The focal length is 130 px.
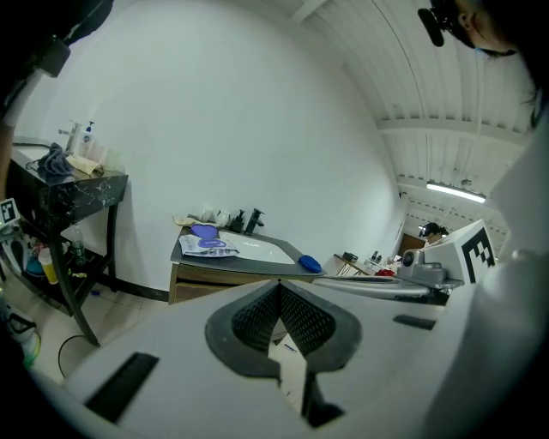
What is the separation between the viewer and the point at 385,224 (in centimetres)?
265.3

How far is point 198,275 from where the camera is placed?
0.351 meters

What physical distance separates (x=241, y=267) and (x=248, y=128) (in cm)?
80.2

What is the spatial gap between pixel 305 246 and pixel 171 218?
3.891 feet

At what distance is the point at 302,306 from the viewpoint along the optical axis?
74 mm

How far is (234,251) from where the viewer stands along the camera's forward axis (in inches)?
19.38

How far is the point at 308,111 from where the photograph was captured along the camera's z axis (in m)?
0.887

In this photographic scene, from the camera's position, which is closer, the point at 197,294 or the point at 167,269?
the point at 197,294

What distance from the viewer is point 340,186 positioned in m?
1.336

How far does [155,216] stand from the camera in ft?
1.948

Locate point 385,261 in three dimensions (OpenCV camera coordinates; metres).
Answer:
(2.894, 1.160, 2.723)

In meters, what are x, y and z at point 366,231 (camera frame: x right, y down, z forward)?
(1.664, 0.269, 2.087)

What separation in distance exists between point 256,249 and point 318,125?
3.739 feet

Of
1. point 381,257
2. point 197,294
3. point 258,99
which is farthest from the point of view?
point 381,257

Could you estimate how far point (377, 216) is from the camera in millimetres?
2208

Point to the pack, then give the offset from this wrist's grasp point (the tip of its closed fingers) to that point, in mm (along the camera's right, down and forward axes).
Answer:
(208,248), offset (-240, 52, 296)

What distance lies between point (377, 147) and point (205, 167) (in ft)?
8.022

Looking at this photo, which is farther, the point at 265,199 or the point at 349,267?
the point at 349,267
